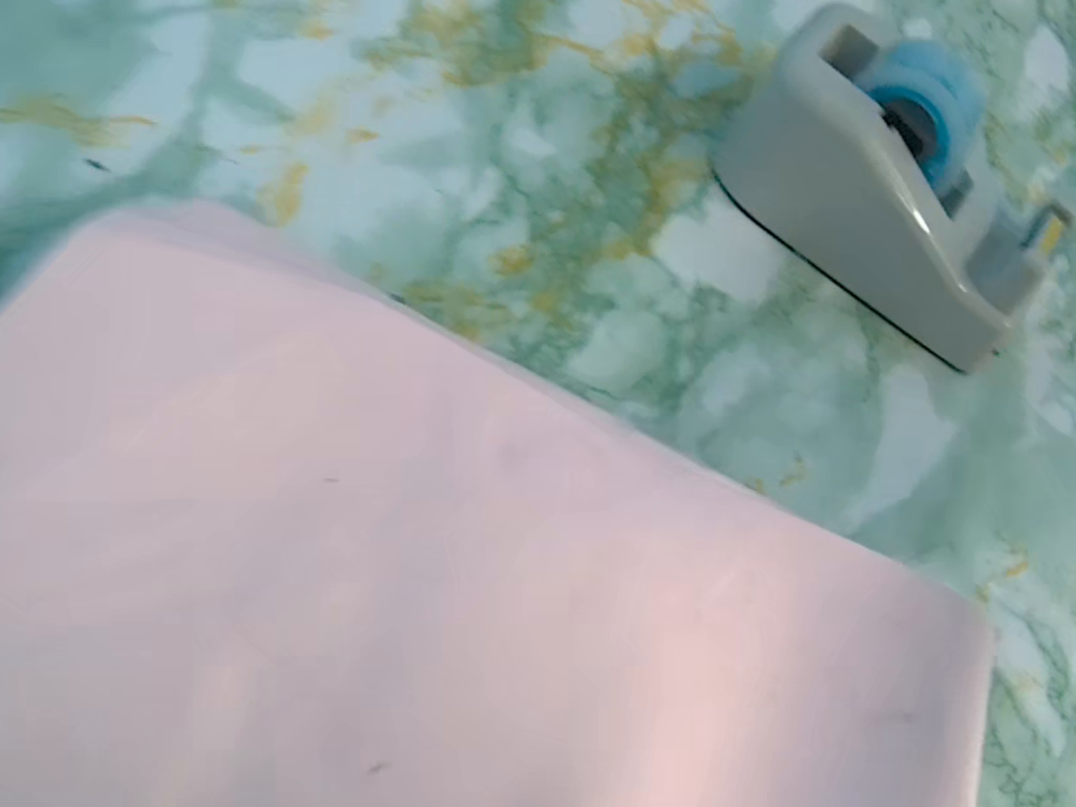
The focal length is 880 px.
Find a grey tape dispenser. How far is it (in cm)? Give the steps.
Position in the image: (843, 157)
Opposite edges: (768, 76), (1042, 277)
Apparent size = √((1042 − 768)² + (277 − 76)²) = 340 px
Real size ≈ 10.6 cm
Depth = focal length × real size / apparent size = 880 × 10.6 / 340 = 27.4 cm
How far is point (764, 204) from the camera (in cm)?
30.1
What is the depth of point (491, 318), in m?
0.268
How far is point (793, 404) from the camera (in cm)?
28.7
